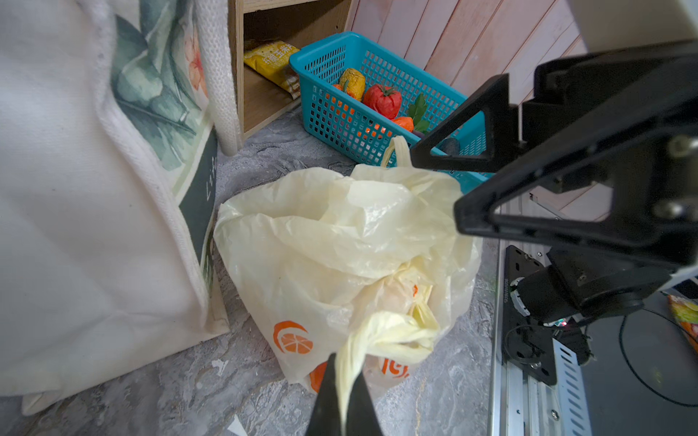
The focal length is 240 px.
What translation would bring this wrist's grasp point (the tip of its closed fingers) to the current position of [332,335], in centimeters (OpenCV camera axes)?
(-0.5, 1.3, 5.8)

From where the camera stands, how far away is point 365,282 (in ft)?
0.465

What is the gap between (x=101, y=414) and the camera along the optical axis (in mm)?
181

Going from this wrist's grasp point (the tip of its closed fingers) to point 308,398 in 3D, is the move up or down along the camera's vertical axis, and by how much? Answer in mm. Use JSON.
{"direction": "down", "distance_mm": 98}

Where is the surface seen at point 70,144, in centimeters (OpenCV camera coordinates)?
(-10.0, -2.8, 9.0)

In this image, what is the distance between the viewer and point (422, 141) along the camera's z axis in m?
0.187

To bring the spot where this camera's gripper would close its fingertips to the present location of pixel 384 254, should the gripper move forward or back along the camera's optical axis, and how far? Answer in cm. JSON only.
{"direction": "forward", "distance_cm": 4.8}

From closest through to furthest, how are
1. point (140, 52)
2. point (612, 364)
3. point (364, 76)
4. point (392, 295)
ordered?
point (140, 52)
point (392, 295)
point (612, 364)
point (364, 76)

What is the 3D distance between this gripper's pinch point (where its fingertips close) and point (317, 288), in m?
0.060

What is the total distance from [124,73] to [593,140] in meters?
0.174

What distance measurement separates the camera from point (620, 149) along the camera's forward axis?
0.264ft

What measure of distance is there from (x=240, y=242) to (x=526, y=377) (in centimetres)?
37.4

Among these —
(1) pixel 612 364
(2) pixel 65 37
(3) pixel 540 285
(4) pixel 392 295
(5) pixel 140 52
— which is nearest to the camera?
(2) pixel 65 37

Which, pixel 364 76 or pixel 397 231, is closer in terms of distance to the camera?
pixel 397 231

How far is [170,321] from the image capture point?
195 millimetres

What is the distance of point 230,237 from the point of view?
175 mm

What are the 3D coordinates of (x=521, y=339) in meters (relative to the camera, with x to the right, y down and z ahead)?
(0.241, 0.143, 0.326)

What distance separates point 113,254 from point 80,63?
3.64 inches

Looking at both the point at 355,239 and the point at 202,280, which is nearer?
the point at 355,239

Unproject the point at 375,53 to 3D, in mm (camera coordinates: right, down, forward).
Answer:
(70, -334, 509)

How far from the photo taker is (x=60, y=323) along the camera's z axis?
145 millimetres

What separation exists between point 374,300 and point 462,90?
551 mm

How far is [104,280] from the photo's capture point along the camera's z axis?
0.473 feet

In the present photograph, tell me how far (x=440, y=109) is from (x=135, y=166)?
0.551 meters

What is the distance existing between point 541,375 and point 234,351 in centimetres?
36.5

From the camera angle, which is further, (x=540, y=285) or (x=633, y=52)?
(x=540, y=285)

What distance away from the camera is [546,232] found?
0.101 m
